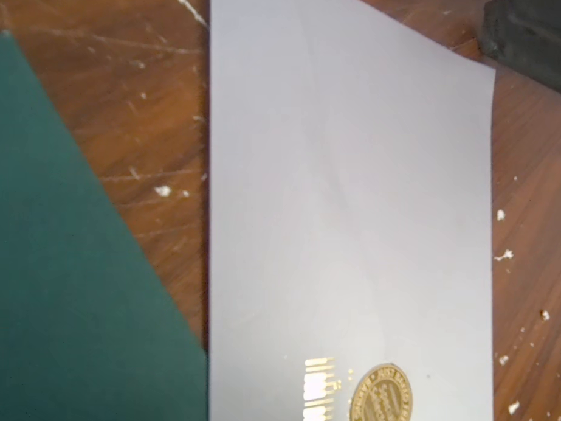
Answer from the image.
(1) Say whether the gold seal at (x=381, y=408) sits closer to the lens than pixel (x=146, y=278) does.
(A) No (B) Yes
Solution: (A) No
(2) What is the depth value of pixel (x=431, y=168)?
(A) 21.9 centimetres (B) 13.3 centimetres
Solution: (B) 13.3 centimetres
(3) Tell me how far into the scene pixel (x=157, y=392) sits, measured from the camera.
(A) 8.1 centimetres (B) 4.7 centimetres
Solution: (A) 8.1 centimetres
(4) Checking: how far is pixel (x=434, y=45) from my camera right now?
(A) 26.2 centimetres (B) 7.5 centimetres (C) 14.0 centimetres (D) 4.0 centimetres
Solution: (C) 14.0 centimetres
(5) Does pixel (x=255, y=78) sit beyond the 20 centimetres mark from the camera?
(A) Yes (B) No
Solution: (B) No
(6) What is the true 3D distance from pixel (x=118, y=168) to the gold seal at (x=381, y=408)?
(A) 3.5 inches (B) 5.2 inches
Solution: (A) 3.5 inches
